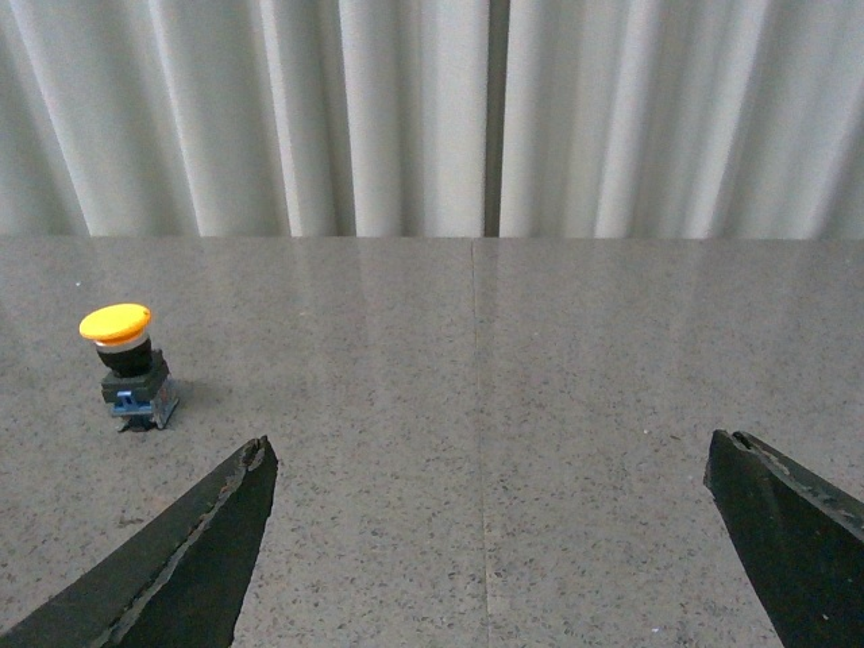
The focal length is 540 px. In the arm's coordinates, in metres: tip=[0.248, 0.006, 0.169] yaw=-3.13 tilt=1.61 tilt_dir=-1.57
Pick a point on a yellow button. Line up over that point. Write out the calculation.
Yellow button: at (112, 324)
Where the gripper would land: below the image
Gap right in the image ≈ -0.198 m
Gap up in the image ≈ 0.201 m
Image right, in the arm's axes = (cos(yaw), sin(yaw)) = (cos(-3.13), sin(-3.13)) = (-1.000, -0.012)
Image up, in the arm's axes = (-sin(yaw), cos(yaw)) = (0.012, -1.000)
Move = gap right × image right + gap up × image up = -0.198 × (-1.000, -0.012) + 0.201 × (0.012, -1.000) = (0.200, -0.199) m
New position = tip + move = (0.248, 0.006) + (0.200, -0.199) = (0.448, -0.193) m
Distance to move = √(0.200² + (-0.199)²) = 0.282 m
Lined up already (within 0.02 m)? 0.282 ≥ 0.02, so no
